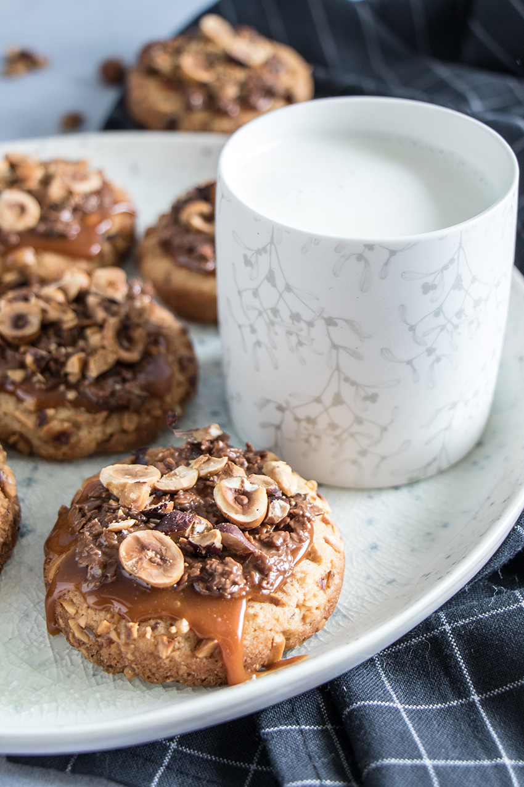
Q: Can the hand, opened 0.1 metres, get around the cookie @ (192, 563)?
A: yes
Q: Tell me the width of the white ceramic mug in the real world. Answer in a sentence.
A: The width of the white ceramic mug is 0.078 metres.
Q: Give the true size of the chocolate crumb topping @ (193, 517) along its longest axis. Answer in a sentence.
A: Physically, the chocolate crumb topping @ (193, 517) is about 0.065 metres in length.
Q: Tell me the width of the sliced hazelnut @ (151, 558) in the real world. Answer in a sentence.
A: In reality, the sliced hazelnut @ (151, 558) is 0.016 metres wide.
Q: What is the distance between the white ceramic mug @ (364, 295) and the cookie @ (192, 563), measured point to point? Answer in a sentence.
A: The distance of the white ceramic mug @ (364, 295) from the cookie @ (192, 563) is about 0.079 metres.
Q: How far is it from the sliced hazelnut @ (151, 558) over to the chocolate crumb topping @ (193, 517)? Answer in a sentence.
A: The sliced hazelnut @ (151, 558) and the chocolate crumb topping @ (193, 517) are 0.015 metres apart.
